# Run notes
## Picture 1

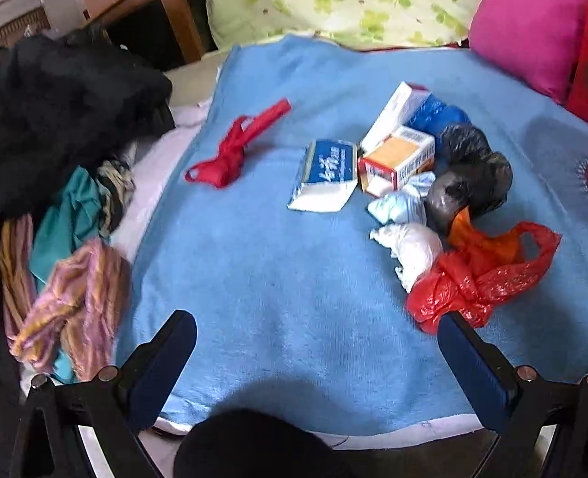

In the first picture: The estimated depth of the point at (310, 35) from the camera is 602 millimetres.
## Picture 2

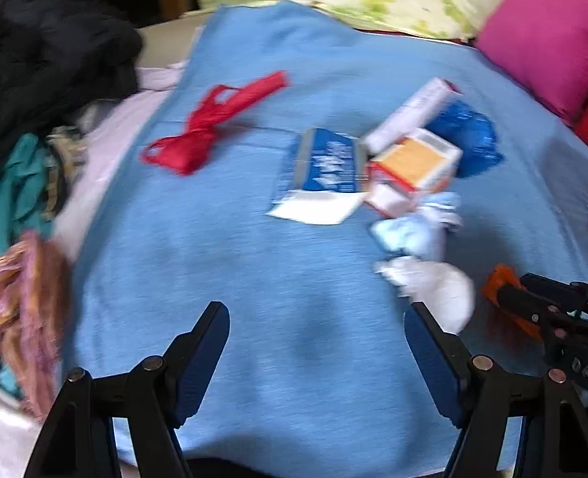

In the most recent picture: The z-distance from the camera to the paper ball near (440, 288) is 157 millimetres.
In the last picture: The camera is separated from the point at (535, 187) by 232 millimetres.
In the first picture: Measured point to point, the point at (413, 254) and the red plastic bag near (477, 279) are 53 millimetres apart.
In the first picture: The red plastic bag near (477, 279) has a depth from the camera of 163 millimetres.
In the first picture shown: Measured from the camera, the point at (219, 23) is 811 millimetres away.
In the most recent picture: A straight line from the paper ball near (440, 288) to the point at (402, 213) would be 78 millimetres long.
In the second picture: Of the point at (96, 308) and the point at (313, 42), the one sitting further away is the point at (313, 42).
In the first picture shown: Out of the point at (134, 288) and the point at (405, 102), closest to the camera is the point at (405, 102).
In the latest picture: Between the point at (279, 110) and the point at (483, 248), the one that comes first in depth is the point at (483, 248).
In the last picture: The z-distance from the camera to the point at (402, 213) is 215 millimetres.
